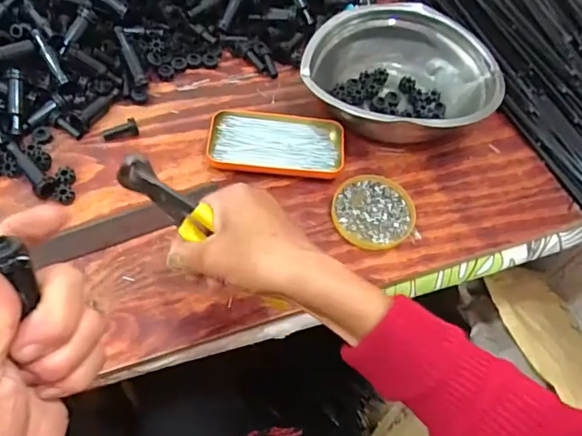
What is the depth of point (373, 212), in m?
0.503
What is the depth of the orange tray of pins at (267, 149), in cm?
53.4
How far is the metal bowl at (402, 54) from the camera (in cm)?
55.1
